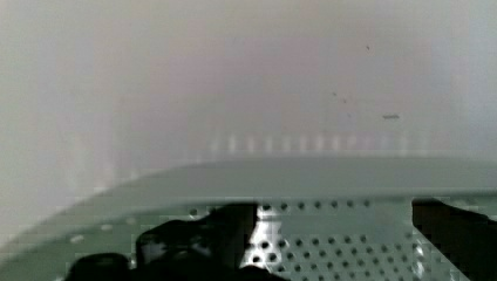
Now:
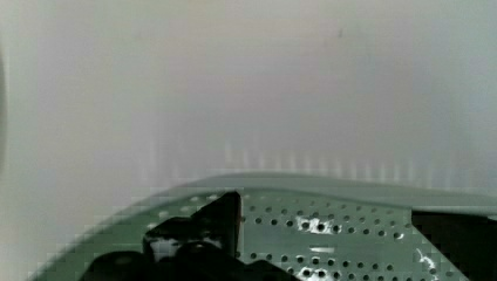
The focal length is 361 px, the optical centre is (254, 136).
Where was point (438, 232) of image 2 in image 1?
on the gripper
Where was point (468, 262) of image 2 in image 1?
on the gripper
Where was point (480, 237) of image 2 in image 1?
on the gripper
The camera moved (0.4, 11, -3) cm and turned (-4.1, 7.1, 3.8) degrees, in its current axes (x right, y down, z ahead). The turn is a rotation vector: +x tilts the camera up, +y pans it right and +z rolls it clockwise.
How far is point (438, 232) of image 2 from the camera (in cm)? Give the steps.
In image 1: it moves with the camera, so can't triangulate
Depth ≈ 14.9 cm
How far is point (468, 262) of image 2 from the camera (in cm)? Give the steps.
In image 1: it moves with the camera, so can't triangulate
Depth ≈ 12.8 cm
